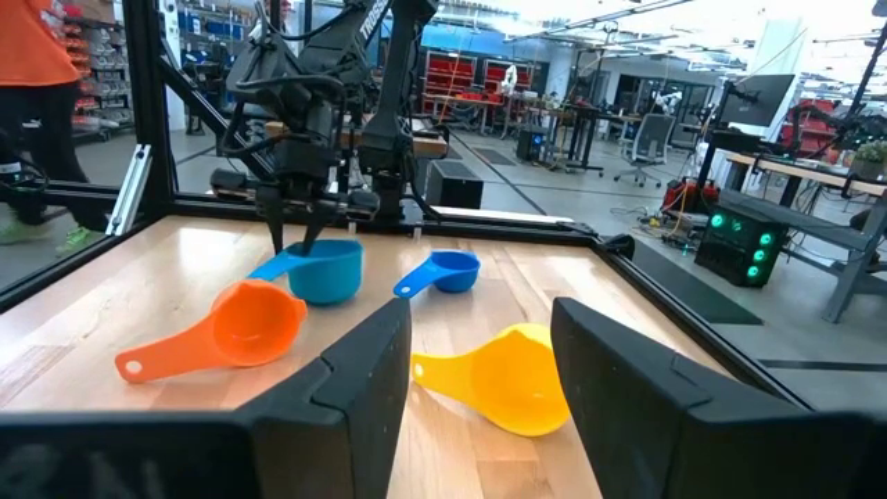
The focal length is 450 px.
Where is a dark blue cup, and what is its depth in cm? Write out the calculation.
Pixel: (448, 270)
Edge pixels: (406, 276), (478, 268)
Span in pixels = √((478 - 406)² + (276 - 268)²) = 72 px
Real span ≈ 9.4 cm
Distance from the camera = focal length · real span / span in pixels = 450 · 9.4 / 72 = 58.8 cm
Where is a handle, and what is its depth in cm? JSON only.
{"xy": [180, 354], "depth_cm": 35.9}
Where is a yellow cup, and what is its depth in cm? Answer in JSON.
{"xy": [501, 379], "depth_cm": 35.0}
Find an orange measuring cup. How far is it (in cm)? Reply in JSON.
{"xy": [241, 337], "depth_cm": 38.7}
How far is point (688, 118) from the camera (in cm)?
506.2
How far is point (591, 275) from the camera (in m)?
0.686
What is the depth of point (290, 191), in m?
0.500
